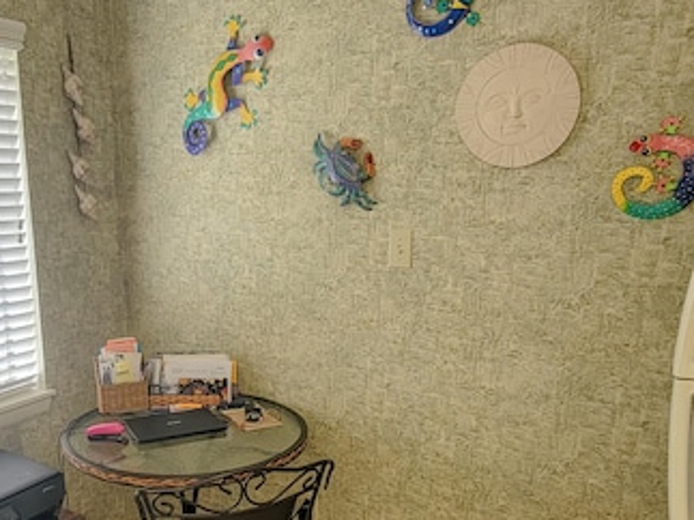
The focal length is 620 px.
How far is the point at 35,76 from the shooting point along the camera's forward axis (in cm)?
209

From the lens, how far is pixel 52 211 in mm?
2166

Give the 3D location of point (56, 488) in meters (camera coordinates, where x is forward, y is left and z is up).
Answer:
(1.72, 0.87, -0.69)

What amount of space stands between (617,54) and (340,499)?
5.30 feet

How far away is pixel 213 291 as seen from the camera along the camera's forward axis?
2.35 meters

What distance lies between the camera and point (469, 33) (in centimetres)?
191

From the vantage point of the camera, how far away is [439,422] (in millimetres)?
2036

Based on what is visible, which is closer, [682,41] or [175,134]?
[682,41]

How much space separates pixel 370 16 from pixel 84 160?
1160mm

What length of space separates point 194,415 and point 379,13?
4.65 ft

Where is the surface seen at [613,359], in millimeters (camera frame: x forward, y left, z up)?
(1837, -716, -283)

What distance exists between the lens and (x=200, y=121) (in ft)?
7.50

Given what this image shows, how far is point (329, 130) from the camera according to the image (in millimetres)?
2104

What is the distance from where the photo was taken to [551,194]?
186 centimetres

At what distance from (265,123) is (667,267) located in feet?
4.21

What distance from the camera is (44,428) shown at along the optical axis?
214 cm

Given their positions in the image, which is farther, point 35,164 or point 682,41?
point 35,164

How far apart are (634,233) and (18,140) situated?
193cm

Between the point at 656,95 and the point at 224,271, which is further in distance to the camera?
the point at 224,271

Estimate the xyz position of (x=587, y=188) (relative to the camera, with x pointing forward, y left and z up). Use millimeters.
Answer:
(1830, -631, 186)

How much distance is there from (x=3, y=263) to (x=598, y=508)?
2.04m
